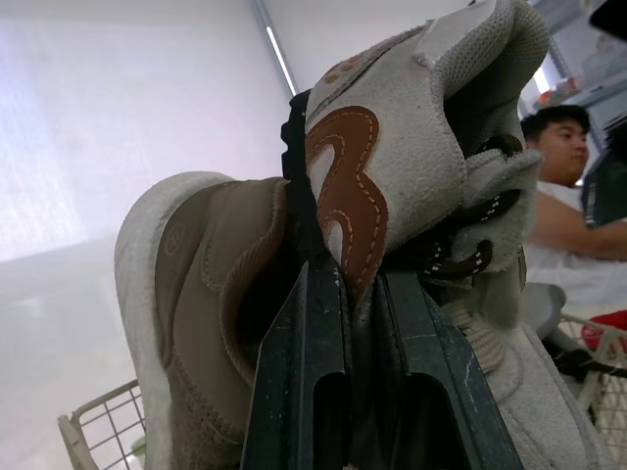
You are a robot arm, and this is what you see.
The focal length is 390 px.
Determine whether the surface at (306, 136) is positioned at a distance of less than 6 cm from the camera.
A: Yes
B: No
B
Does the surface at (432, 378) lie beyond 20 cm of the camera?
A: No
B: Yes
A
Work out whether the surface at (581, 256) or the surface at (317, 320) is the more distant one.
A: the surface at (581, 256)
B: the surface at (317, 320)
A
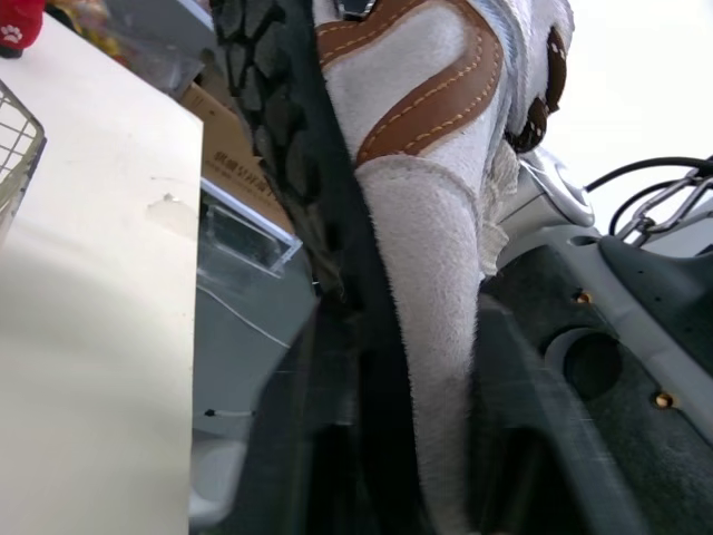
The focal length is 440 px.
Determine whether the surface at (418, 310) is positioned at a distance of less than 2.6 cm from the camera.
A: Yes
B: No
B
Does the surface at (164, 358) lie beyond 80 cm of the camera?
A: Yes
B: No
B
Work out whether the surface at (54, 244) or the surface at (453, 435) is the more distant one.
A: the surface at (54, 244)
B: the surface at (453, 435)
A
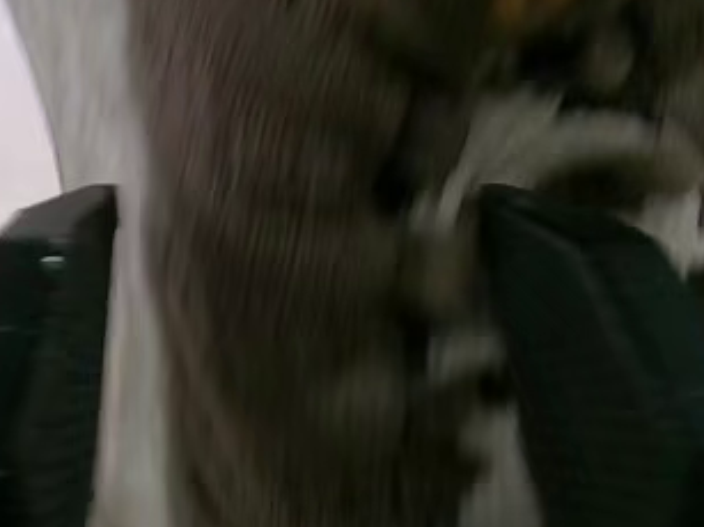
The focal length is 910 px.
Determine whether the surface at (569, 271) is positioned at a distance of less than 4 cm from the camera.
A: No
B: Yes
A
Does the surface at (423, 372) lie beyond 5.1 cm of the camera?
A: No
B: Yes
B
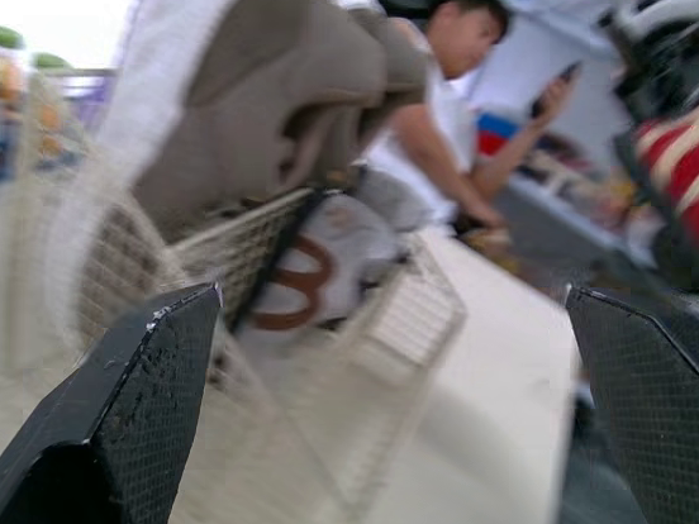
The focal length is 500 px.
Determine whether the surface at (376, 187) is positioned at a distance of less than 20 cm from the camera.
A: Yes
B: No
B
Does the surface at (688, 338) lie beyond 3.6 cm of the camera?
A: Yes
B: No
A
